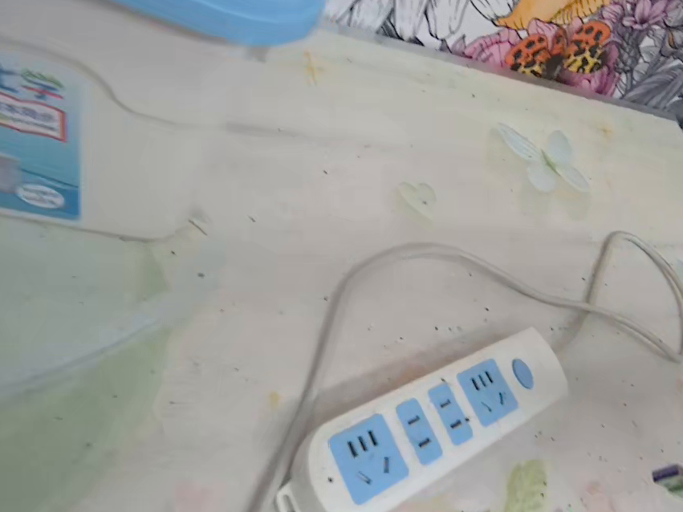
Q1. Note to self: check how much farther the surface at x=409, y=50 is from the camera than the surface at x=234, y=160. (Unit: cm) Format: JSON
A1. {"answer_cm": 14.5}

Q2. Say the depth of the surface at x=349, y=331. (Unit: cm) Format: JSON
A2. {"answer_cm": 34.4}

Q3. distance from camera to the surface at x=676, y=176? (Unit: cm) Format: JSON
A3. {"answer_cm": 63.1}

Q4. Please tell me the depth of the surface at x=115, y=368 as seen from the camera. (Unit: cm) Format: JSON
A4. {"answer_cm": 28.9}

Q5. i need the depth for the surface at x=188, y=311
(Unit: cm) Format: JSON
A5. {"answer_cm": 31.6}

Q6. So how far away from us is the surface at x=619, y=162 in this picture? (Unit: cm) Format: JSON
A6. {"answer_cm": 58.3}

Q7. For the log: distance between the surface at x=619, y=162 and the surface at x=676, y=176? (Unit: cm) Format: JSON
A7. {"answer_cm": 12.0}

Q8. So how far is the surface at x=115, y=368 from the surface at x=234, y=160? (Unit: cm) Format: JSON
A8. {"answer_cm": 14.9}

